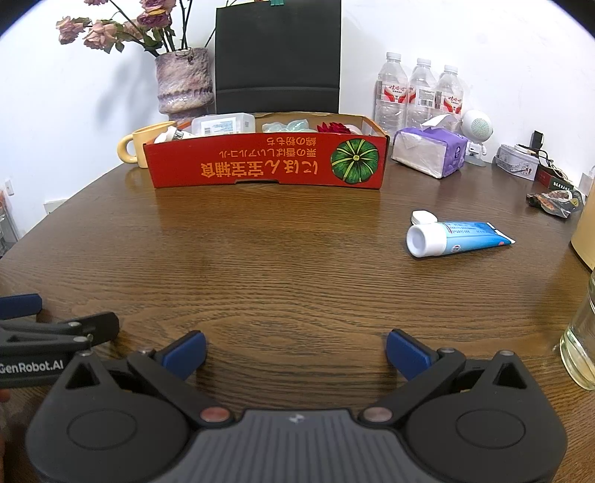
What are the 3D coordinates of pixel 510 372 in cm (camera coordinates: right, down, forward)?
(7.0, 3.4, 6.6)

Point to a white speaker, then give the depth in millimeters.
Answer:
[477,128], 467 millimeters

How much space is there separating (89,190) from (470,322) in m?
0.589

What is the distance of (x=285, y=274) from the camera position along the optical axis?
8.03 inches

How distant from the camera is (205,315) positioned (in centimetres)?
17.1

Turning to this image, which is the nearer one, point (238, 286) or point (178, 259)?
point (238, 286)

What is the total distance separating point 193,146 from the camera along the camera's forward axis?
0.311m

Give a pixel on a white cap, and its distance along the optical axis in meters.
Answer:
(429, 239), 0.199 meters

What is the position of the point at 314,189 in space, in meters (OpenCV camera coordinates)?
(0.019, -0.096, 0.330)

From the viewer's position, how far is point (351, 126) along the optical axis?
427mm

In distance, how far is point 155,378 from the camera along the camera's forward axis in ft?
0.222

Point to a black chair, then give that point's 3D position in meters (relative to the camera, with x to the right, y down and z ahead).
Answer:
[277,56], at (-0.039, -0.400, 0.409)

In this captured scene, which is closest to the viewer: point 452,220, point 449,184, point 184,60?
point 452,220

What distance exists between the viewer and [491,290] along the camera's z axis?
187mm

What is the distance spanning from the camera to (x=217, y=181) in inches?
13.59

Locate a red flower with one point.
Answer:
[334,127]

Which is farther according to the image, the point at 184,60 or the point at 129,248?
the point at 184,60

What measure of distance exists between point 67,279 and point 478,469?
0.998 ft

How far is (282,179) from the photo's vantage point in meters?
0.338

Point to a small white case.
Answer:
(423, 216)

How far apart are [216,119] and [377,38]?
1.398 feet

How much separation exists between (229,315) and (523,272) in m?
0.268

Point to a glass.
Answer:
(582, 342)
